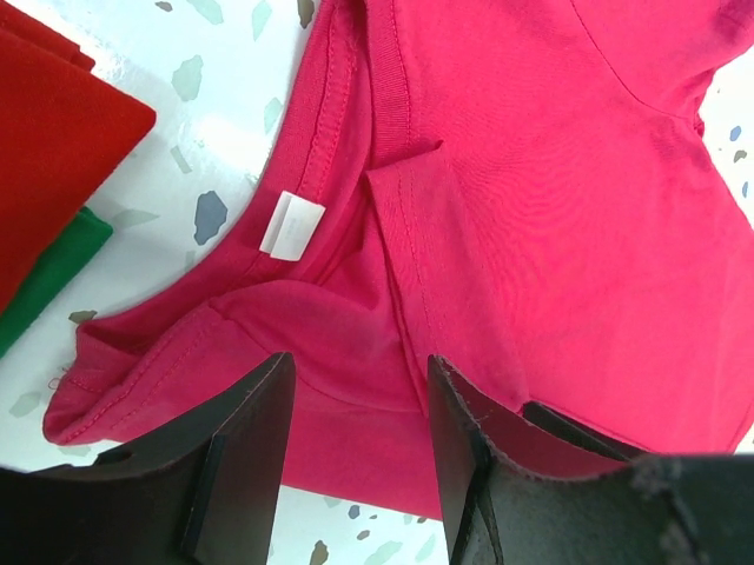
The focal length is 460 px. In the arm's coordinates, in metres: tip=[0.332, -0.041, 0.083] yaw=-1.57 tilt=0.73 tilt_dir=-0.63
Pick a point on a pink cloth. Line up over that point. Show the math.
Pink cloth: pixel (533, 224)
Going straight down, the gripper lands at: (303, 312)
Error right in the image ≈ 0.148 m
Error up in the image ≈ 0.027 m
Image right, in the arm's axes = (cos(yaw), sin(yaw)) = (cos(-1.57), sin(-1.57)) = (0.001, -1.000)
Image up, in the arm's axes = (-sin(yaw), cos(yaw)) = (1.000, 0.001)
Move = error right · image right + error up · image up = 0.148 · (0.001, -1.000) + 0.027 · (1.000, 0.001) = (0.027, -0.148) m
Goal = tip + move = (0.332, -0.041) + (0.027, -0.148) = (0.359, -0.189) m
Length of the move = √(0.027² + (-0.148)²) = 0.150 m
Lined up to begin with (within 0.02 m)? 0.150 ≥ 0.02, so no
